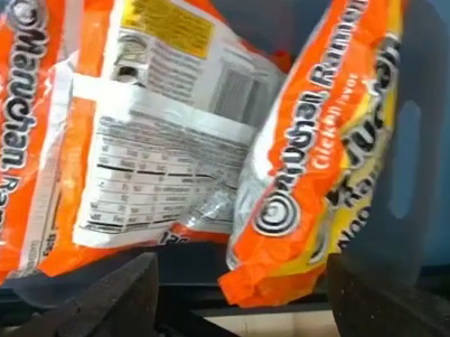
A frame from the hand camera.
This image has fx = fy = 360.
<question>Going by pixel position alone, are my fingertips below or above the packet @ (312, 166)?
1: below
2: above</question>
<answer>1</answer>
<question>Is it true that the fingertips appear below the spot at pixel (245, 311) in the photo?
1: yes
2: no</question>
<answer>2</answer>
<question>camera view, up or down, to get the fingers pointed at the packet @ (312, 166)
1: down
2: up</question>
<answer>2</answer>
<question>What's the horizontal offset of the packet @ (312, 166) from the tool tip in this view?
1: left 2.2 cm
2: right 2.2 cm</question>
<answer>2</answer>
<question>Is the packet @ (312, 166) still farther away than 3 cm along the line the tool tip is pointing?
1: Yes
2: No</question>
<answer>2</answer>
